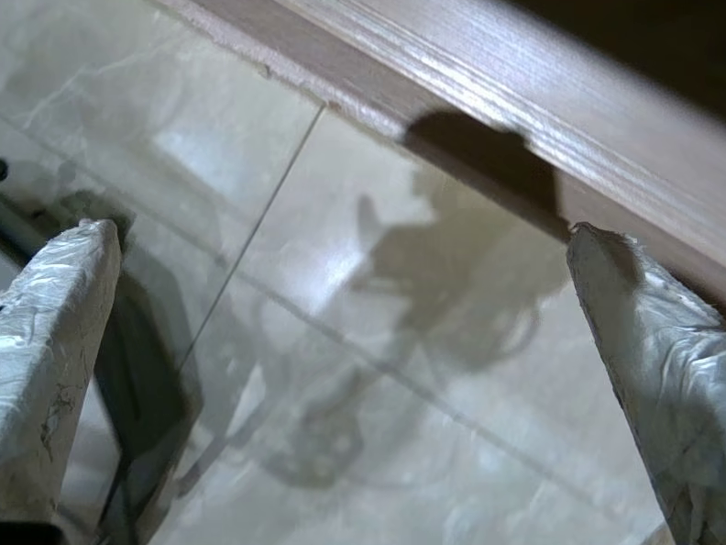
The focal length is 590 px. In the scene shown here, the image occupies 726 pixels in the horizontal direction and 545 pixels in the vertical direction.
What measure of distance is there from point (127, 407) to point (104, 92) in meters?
0.39

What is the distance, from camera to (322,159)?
25.97 inches

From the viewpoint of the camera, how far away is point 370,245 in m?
0.67

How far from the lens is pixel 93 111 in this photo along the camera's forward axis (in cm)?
69.4

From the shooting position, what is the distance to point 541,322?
0.66 meters

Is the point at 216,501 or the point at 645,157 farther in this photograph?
the point at 216,501

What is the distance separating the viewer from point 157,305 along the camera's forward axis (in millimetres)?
742

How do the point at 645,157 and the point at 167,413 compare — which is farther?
the point at 167,413

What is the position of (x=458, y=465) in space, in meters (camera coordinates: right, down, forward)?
(0.111, 0.228, 0.710)

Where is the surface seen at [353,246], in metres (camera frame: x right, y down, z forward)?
(-0.013, -0.029, 0.675)

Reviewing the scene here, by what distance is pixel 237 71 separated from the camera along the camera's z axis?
0.65 meters

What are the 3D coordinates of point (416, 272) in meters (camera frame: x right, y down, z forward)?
(0.057, 0.000, 0.669)

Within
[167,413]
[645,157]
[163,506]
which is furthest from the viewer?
[163,506]

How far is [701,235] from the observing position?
370mm

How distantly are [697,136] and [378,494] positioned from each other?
545 mm

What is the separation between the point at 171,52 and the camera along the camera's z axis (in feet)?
2.17

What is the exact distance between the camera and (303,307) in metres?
0.70

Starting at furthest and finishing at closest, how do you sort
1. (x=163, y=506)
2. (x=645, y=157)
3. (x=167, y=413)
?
(x=163, y=506) > (x=167, y=413) > (x=645, y=157)

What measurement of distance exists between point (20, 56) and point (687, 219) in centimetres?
73.9

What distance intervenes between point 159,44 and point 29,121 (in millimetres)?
210

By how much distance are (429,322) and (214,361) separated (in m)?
0.28

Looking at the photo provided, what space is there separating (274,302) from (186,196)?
167mm

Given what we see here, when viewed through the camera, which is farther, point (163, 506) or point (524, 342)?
point (163, 506)
